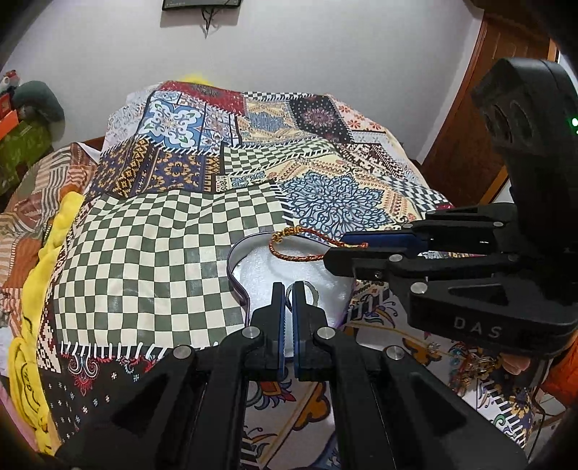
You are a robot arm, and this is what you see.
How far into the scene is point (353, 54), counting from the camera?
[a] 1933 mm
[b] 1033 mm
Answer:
[b] 1033 mm
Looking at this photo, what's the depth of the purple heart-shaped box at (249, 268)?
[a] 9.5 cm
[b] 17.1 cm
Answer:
[b] 17.1 cm
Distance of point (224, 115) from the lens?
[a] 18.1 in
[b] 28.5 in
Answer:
[a] 18.1 in
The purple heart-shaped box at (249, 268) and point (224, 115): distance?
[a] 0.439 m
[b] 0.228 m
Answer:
[a] 0.439 m
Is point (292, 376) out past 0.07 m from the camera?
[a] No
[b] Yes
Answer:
[b] Yes
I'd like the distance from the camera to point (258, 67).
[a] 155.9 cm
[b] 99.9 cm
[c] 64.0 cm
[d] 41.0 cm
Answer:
[b] 99.9 cm
